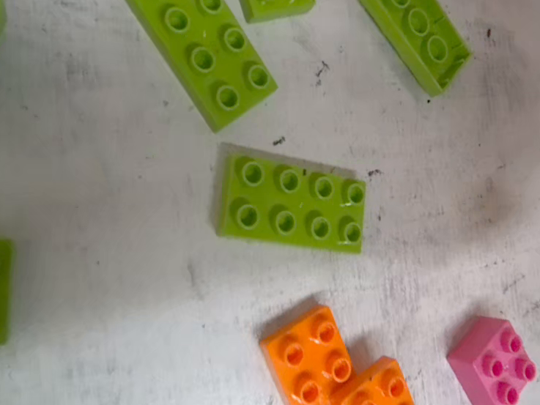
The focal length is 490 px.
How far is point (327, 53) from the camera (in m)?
0.228
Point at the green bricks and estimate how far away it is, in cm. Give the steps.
Pixel: (198, 34)
Edges: (163, 55), (231, 12)
Apparent span = √((231 - 163)² + (55 - 12)²) = 80 px
Actual span ≈ 3.2 cm
Depth = focal length · actual span / apparent span = 490 · 3.2 / 80 = 19.6 cm
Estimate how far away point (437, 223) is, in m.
0.250
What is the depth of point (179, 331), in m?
0.185
